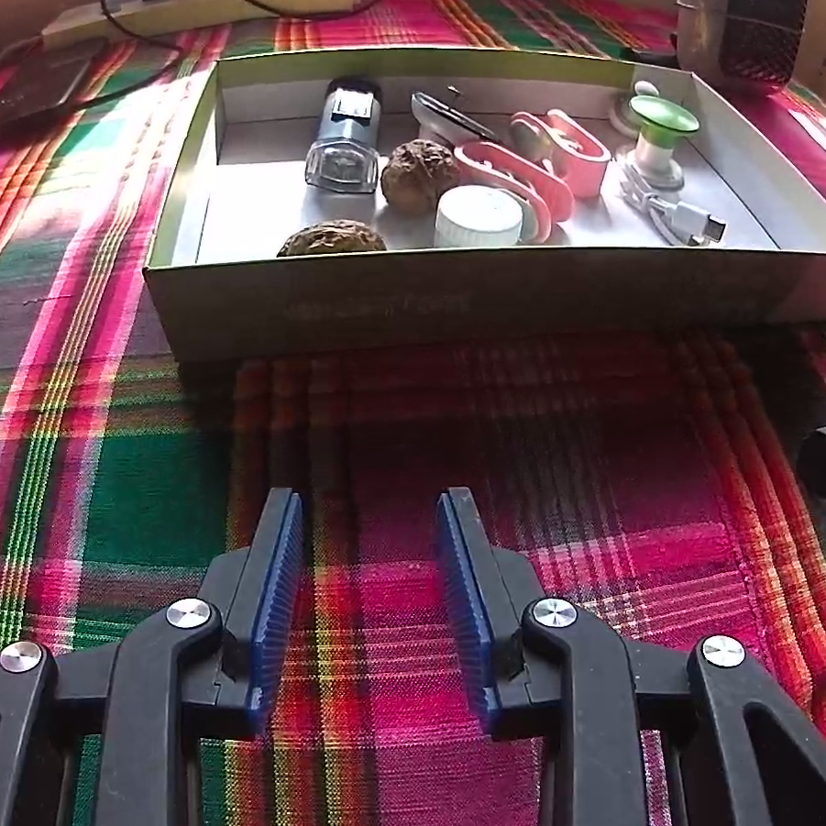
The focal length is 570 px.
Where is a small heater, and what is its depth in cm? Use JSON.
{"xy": [744, 6], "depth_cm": 25.4}
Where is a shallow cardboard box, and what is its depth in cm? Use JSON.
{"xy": [497, 300], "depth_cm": 14.6}
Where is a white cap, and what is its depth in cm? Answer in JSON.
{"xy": [479, 217], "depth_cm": 16.6}
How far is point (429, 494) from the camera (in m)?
0.133
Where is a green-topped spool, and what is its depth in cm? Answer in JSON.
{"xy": [659, 130], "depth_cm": 20.2}
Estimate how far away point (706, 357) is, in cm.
15.9
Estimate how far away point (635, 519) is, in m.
0.126
